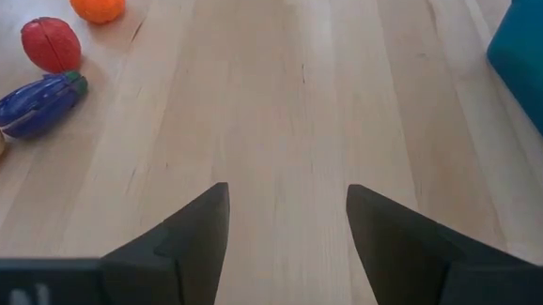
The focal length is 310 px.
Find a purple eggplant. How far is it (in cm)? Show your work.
Pixel: (36, 106)
Edges: (30, 83), (52, 126)
Size in the image = sqrt((52 - 30)^2 + (126 - 83)^2) = 48 px
Physical size: about 3.6 cm
Distance = focal length * physical size / size in the image = 310 * 3.6 / 48 = 23.2 cm
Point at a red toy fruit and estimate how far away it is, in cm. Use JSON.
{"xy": [51, 41], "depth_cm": 25.5}
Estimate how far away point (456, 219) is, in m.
0.20
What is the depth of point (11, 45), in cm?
30.8
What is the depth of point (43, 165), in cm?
23.4
